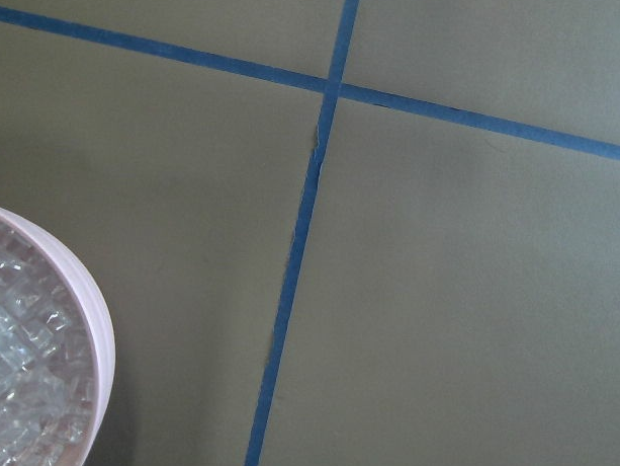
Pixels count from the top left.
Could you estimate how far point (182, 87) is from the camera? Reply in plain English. It's about 33.2 cm away.
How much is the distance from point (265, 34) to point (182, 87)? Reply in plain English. About 6.9 cm, straight-line.
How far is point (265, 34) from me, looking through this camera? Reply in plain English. Depth: 33.1 cm.
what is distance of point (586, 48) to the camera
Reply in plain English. I'd say 33.7 cm.
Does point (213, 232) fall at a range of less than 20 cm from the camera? No
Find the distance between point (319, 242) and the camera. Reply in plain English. 33.8 cm, roughly.
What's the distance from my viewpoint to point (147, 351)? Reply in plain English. I'd say 33.8 cm.
